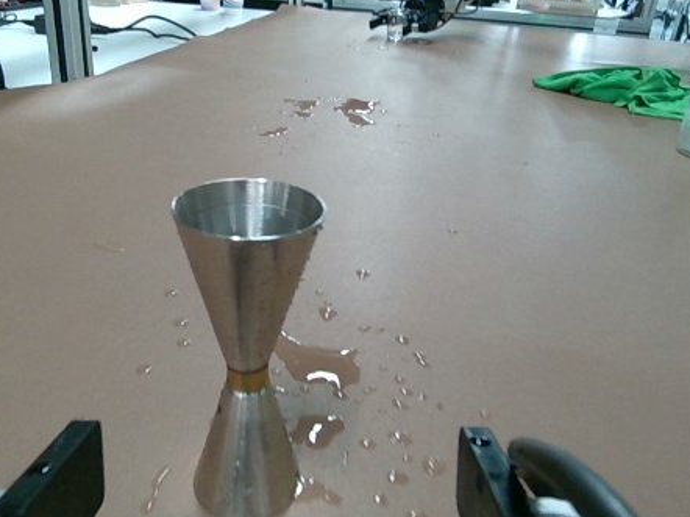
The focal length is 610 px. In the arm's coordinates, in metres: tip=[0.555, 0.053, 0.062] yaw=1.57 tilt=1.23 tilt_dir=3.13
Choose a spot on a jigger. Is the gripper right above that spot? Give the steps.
Jigger: pixel (248, 274)
Where the gripper would land: below the picture
Error right in the picture ≈ -0.011 m
Error up in the picture ≈ 0.028 m
Picture right, in the arm's axes = (cos(yaw), sin(yaw)) = (cos(1.57), sin(1.57)) = (0.001, 1.000)
Picture up, in the arm's axes = (-sin(yaw), cos(yaw)) = (-1.000, 0.001)
Move = error right · picture right + error up · picture up = -0.011 · (0.001, 1.000) + 0.028 · (-1.000, 0.001) = (-0.028, -0.011) m
Target = tip + move = (0.555, 0.053) + (-0.028, -0.011) = (0.527, 0.042) m
Distance to move = √((-0.028)² + (-0.011)²) = 0.030 m
Lined up (within 0.02 m)? 0.030 ≥ 0.02, so no
